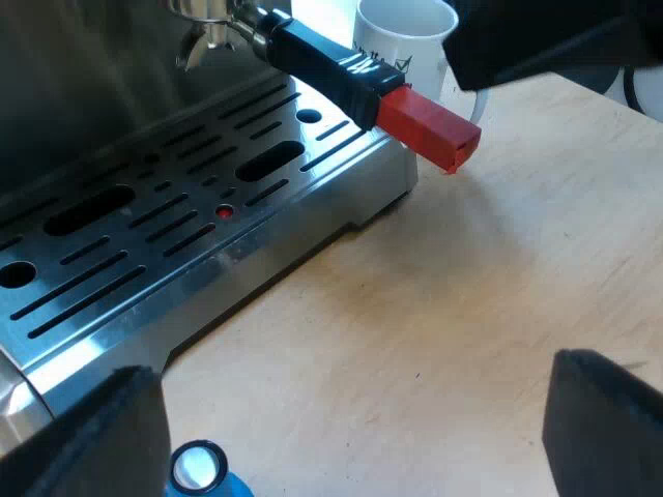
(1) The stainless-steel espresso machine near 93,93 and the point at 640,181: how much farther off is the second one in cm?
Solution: 15.8
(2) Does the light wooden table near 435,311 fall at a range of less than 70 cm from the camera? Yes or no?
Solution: yes
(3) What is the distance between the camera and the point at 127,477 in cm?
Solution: 10.0
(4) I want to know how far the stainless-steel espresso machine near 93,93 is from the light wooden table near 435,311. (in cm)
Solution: 25.0
